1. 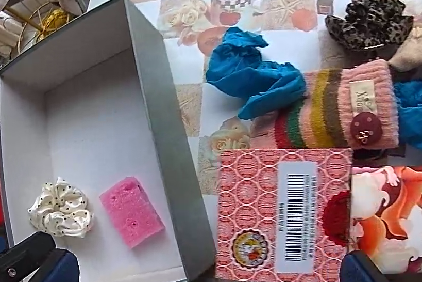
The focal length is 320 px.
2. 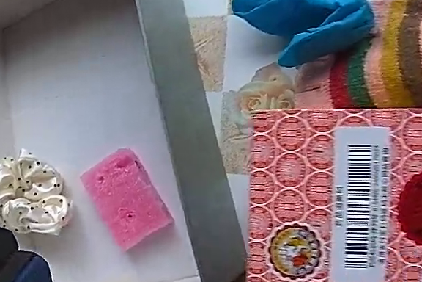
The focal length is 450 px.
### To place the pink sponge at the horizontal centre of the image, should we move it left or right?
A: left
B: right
B

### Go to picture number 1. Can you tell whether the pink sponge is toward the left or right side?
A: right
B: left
B

